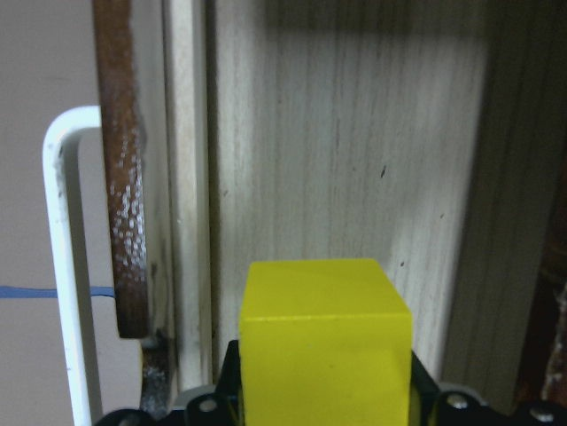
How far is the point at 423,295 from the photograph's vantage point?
0.20m

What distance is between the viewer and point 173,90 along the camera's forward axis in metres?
0.13

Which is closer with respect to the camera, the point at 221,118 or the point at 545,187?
the point at 221,118

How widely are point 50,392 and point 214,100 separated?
301 millimetres

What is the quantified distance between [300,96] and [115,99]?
89 millimetres

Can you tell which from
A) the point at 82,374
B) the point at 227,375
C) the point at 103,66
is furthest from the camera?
the point at 82,374

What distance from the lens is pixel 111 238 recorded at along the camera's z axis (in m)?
0.11

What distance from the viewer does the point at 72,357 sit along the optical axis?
6.30 inches

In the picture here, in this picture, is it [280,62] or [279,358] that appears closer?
[279,358]

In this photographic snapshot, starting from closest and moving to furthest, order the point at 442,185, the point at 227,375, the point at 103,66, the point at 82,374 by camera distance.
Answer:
the point at 103,66, the point at 227,375, the point at 82,374, the point at 442,185

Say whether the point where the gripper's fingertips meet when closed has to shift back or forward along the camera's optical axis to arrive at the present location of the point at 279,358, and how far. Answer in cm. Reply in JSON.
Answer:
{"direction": "back", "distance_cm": 4.3}

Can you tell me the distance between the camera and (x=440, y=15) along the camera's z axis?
171 millimetres

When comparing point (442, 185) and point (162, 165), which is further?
point (442, 185)

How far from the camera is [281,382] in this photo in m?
0.12

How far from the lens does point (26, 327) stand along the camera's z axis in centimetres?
31.8

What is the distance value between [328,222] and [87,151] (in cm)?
19.5

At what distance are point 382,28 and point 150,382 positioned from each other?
0.527ft

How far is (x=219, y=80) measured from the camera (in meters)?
0.17

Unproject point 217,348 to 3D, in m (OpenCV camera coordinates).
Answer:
(-0.033, 0.065, 0.199)

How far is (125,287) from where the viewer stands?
114 mm

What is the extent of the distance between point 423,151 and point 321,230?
5.8cm

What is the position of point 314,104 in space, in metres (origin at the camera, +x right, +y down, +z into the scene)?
(0.012, -0.047, 0.175)

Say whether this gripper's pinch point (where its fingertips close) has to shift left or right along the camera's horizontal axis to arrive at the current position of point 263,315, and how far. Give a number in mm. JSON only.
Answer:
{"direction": "left", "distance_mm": 19}

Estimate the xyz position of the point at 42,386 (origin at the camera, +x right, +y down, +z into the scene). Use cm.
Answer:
(-19.7, 13.9, 33.2)

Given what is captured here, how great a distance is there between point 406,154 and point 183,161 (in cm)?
10.0

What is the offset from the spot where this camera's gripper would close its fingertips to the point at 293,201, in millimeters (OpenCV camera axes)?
(-9, -64, 24)

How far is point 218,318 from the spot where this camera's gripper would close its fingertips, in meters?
0.06
